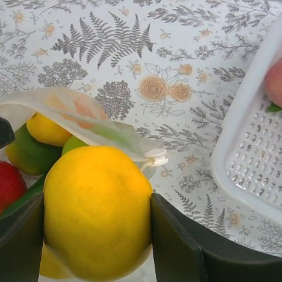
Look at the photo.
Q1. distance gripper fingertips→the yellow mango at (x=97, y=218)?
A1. 0.031 m.

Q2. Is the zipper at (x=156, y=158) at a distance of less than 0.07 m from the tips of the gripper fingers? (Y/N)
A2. Y.

